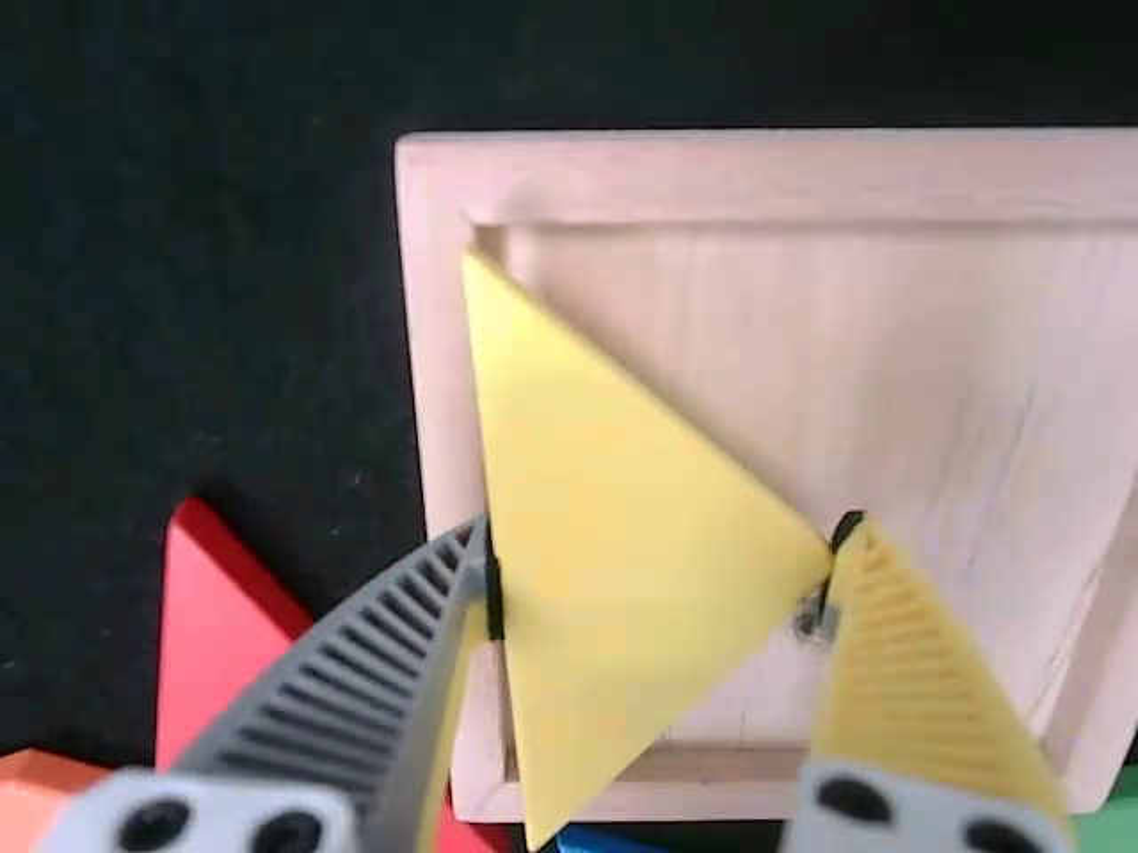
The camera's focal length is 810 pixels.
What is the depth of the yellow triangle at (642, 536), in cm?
11.3
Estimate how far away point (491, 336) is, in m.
0.103
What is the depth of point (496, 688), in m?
0.139
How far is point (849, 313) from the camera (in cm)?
11.2
